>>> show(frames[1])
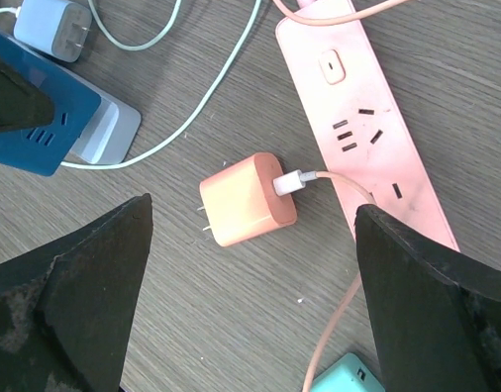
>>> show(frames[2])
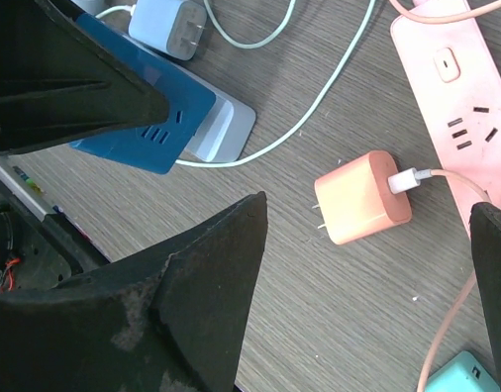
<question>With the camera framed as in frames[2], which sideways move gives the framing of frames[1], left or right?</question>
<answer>right</answer>
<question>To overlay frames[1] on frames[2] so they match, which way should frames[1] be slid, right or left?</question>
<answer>right</answer>
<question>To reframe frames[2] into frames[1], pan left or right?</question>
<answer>right</answer>
